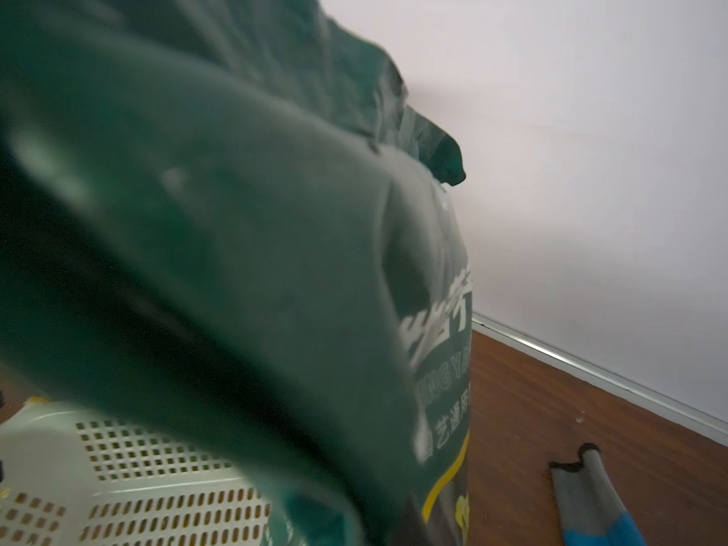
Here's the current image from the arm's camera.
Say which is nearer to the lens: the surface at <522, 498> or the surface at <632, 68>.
surface at <632, 68>

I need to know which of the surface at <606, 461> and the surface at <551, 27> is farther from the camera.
surface at <606, 461>

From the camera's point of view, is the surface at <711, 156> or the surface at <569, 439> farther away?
surface at <569, 439>

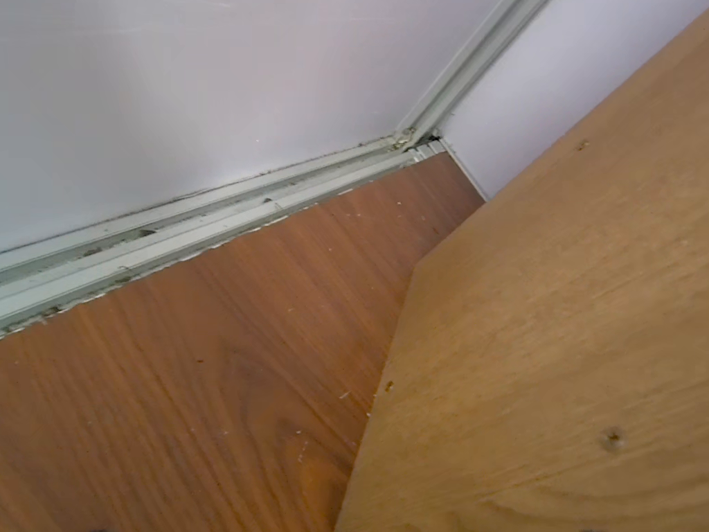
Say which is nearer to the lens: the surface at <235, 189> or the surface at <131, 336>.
surface at <131, 336>

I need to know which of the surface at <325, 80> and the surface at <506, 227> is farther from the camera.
surface at <325, 80>

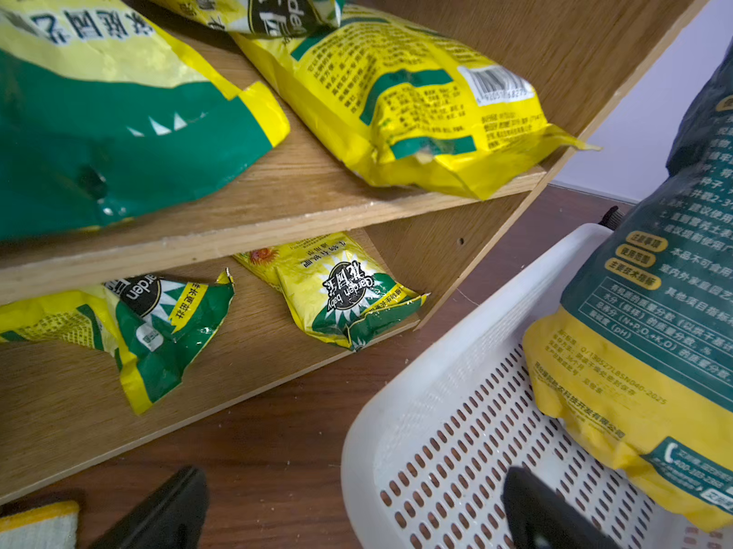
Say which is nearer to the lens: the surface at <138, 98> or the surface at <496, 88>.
surface at <138, 98>

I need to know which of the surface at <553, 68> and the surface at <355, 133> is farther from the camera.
surface at <553, 68>

